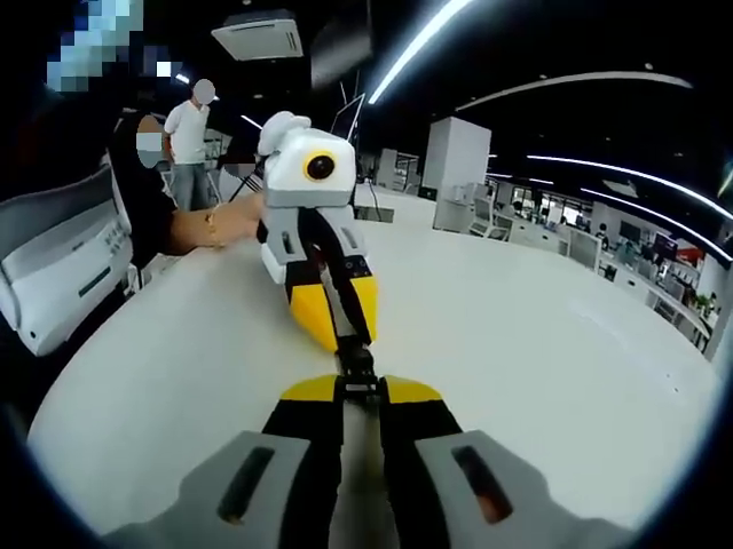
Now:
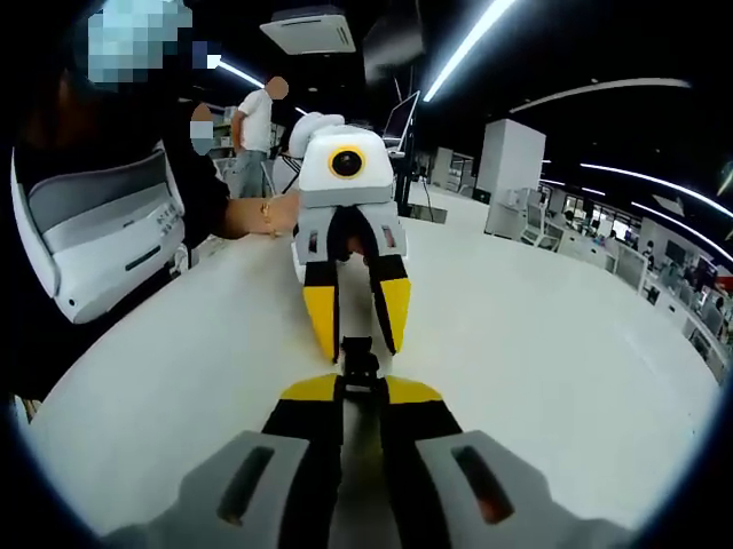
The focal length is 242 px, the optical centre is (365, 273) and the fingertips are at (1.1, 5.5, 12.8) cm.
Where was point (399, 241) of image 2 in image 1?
[359, 242]
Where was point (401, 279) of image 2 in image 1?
[367, 278]
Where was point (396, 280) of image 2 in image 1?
[363, 279]
